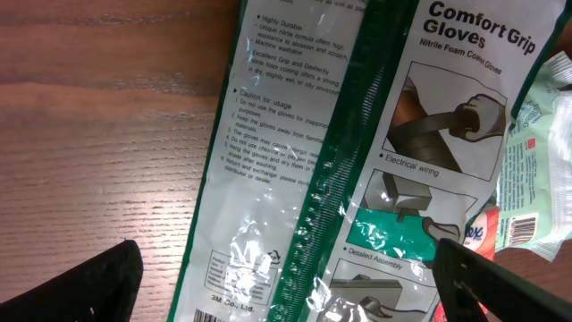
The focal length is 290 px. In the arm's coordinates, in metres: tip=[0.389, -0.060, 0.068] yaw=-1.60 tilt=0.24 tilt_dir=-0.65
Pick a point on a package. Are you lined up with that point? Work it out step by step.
Package: at (318, 227)
Spot straight below the gripper: (270, 211)
Error right in the picture ≈ 0.021 m
Error up in the picture ≈ -0.007 m
Picture right, in the arm's axes = (cos(yaw), sin(yaw)) = (cos(-1.60), sin(-1.60)) = (-0.029, -1.000)
Picture up, in the arm's axes = (-sin(yaw), cos(yaw)) = (1.000, -0.029)
Move = error right * picture right + error up * picture up = 0.021 * (-0.029, -1.000) + (-0.007) * (1.000, -0.029) = (-0.008, -0.021) m
Target = tip + move = (0.389, -0.060) + (-0.008, -0.021) = (0.381, -0.081) m
Length of the move = sqrt((-0.008)^2 + (-0.021)^2) = 0.022 m
Lined up (within 0.02 m)? 0.022 >= 0.02, so no
